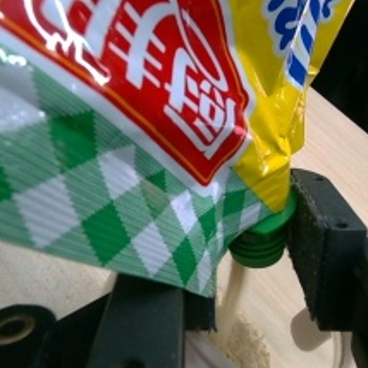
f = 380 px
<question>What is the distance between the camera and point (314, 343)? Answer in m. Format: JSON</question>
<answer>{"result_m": 0.179}</answer>
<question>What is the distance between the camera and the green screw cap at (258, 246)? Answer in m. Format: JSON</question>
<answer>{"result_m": 0.095}</answer>
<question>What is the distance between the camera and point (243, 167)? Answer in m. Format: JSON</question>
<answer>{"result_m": 0.074}</answer>
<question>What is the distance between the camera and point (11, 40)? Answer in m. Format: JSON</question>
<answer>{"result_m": 0.041}</answer>
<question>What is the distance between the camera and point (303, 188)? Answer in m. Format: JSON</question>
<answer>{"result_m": 0.092}</answer>
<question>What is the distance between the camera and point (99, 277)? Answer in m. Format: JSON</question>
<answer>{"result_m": 0.189}</answer>
